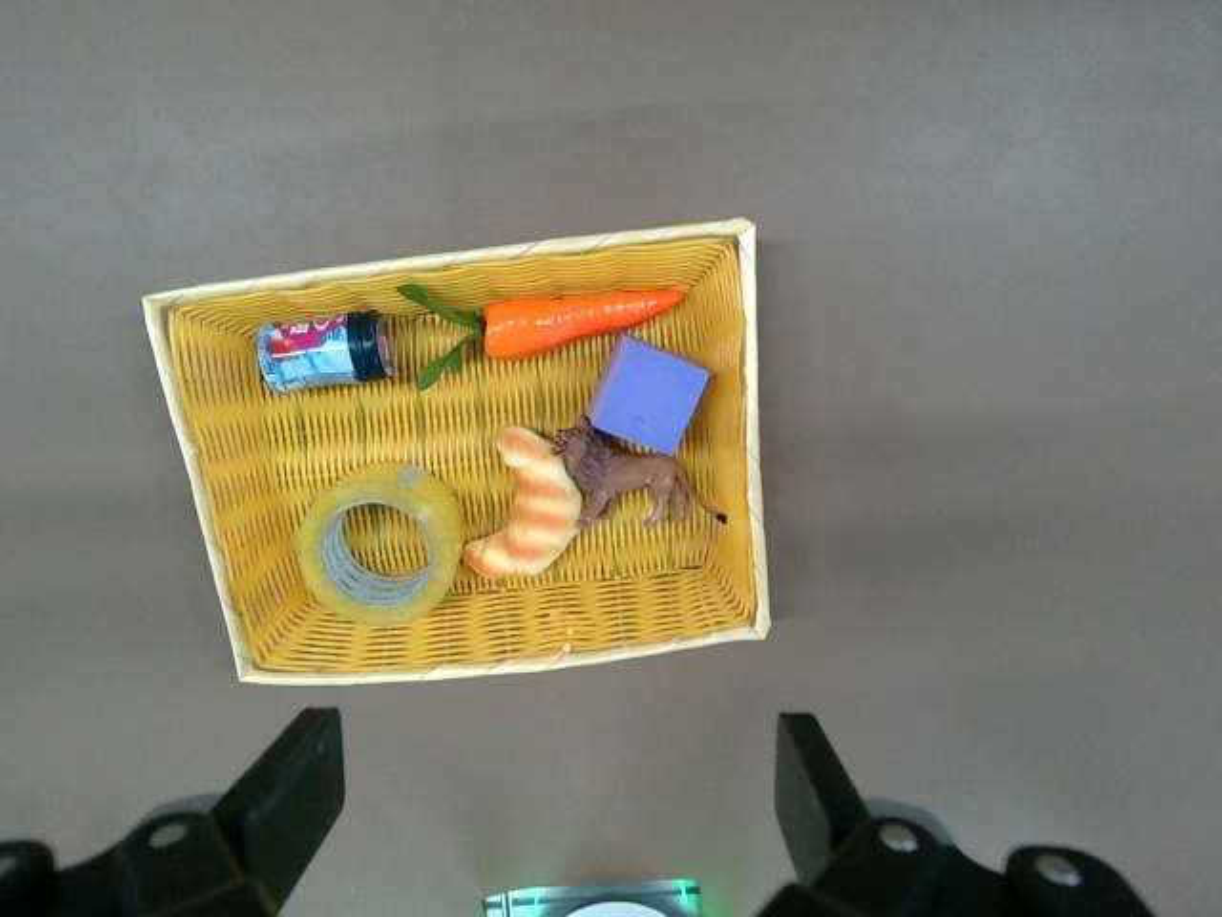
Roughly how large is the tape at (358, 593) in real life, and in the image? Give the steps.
Actual size ≈ 11.7 cm
Edge pixels: (308, 583), (459, 508)
Size in pixels = √((459 - 308)² + (583 - 508)²) = 169 px
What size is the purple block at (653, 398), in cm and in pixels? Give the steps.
Actual size ≈ 6.5 cm
Edge pixels: (601, 377), (691, 414)
Size in pixels = √((691 - 601)² + (414 - 377)²) = 97 px
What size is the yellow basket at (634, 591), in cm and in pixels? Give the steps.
Actual size ≈ 38.2 cm
Edge pixels: (195, 498), (756, 429)
Size in pixels = √((756 - 195)² + (498 - 429)²) = 565 px
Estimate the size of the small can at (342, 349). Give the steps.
Actual size ≈ 8.6 cm
Edge pixels: (259, 360), (390, 343)
Size in pixels = √((390 - 259)² + (360 - 343)²) = 132 px
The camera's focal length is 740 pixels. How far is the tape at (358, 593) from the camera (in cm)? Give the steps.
Depth = focal length × actual size / size in pixels = 740 × 11.7 / 169 = 51.2 cm
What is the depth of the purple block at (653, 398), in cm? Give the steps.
Depth = focal length × actual size / size in pixels = 740 × 6.5 / 97 = 49.6 cm
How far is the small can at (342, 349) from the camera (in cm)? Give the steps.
Depth = focal length × actual size / size in pixels = 740 × 8.6 / 132 = 48.2 cm
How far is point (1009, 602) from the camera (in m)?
0.598
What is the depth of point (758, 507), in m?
0.503
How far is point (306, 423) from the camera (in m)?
0.547
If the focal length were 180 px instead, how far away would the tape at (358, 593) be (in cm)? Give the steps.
Depth = focal length × actual size / size in pixels = 180 × 11.7 / 169 = 12.5 cm
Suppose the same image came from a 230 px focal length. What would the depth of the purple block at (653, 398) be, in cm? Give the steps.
Depth = focal length × actual size / size in pixels = 230 × 6.5 / 97 = 15.4 cm
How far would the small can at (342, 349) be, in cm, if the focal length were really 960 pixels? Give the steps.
Depth = focal length × actual size / size in pixels = 960 × 8.6 / 132 = 62.5 cm
